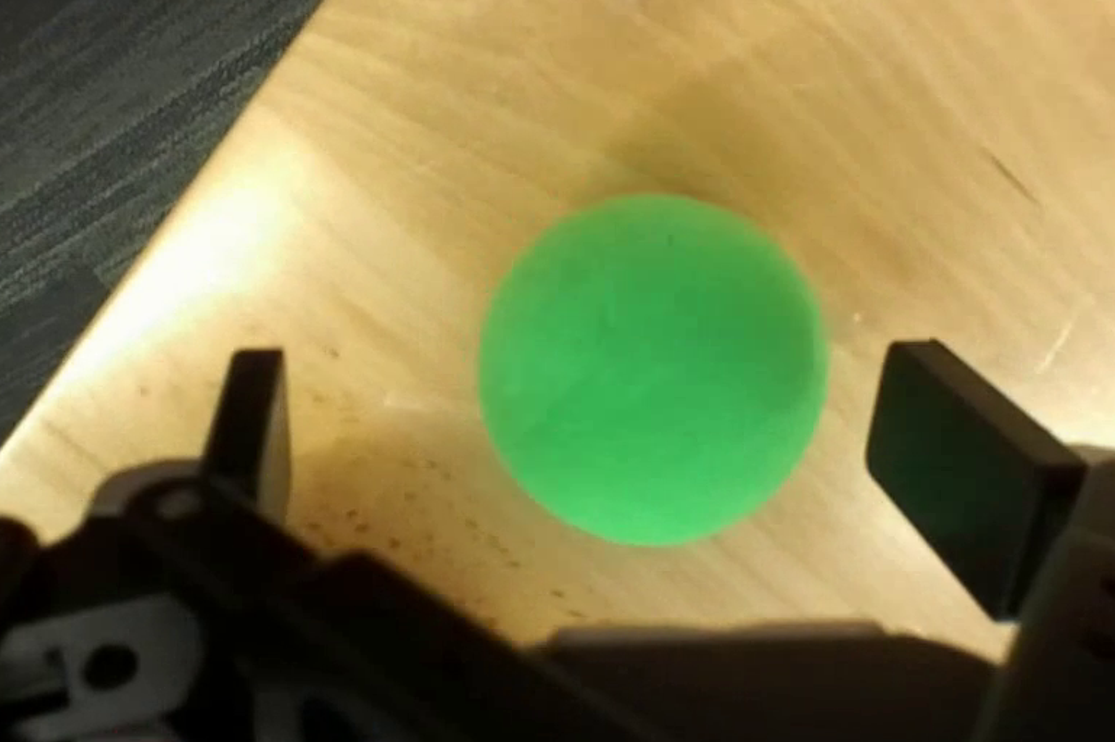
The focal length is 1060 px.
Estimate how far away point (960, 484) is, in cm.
13.7
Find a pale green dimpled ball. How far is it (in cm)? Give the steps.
Location: (654, 331)
Edge pixels: (587, 531), (715, 209)
Size in the image = sqrt((715 - 587)^2 + (531 - 209)^2) = 347 px
Physical size: about 5.5 cm
Distance from the camera = focal length * physical size / size in the image = 1060 * 5.5 / 347 = 16.8 cm
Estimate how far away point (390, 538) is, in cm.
26.0
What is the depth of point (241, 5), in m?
1.12
